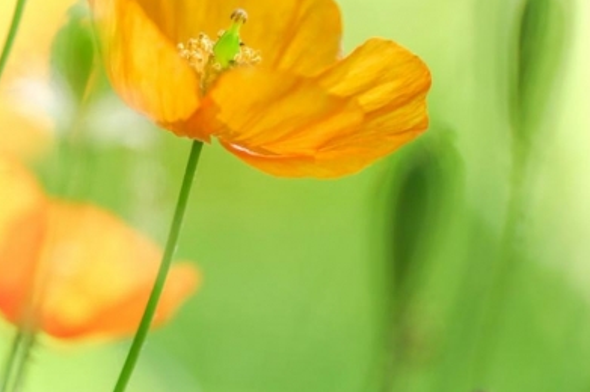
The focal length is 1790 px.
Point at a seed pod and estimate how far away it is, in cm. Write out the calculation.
Position in the image: (415, 217)
Edges: (391, 330), (436, 134)
Span in the image = sqrt((436 - 391)^2 + (330 - 134)^2) = 201 px
Physical span ≈ 3.0 cm
Depth = focal length * physical span / span in the image = 1790 * 3.0 / 201 = 26.7 cm
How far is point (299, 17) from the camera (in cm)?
26.6
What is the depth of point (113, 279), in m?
0.277
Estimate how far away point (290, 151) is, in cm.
24.0
